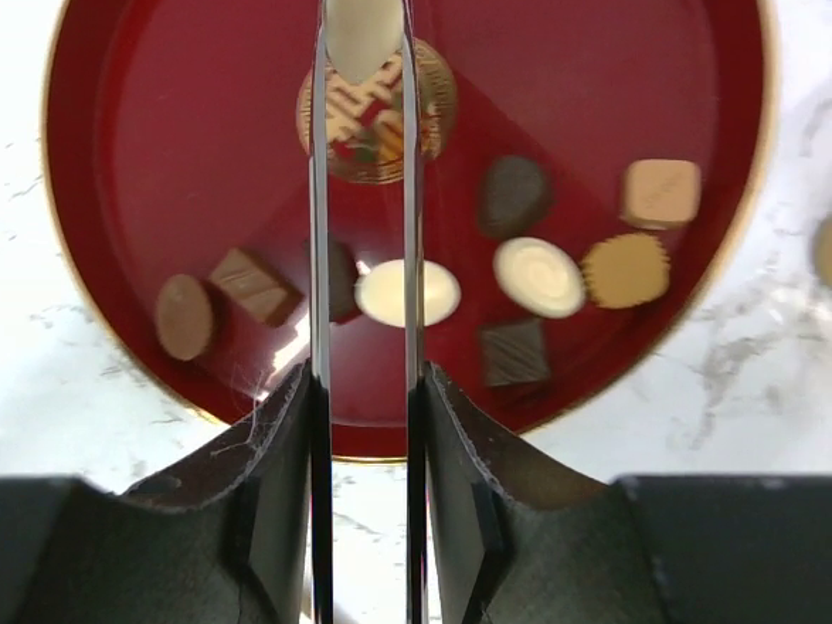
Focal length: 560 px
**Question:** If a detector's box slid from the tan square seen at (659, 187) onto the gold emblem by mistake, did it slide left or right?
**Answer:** left

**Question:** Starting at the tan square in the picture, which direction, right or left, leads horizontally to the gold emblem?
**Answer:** left

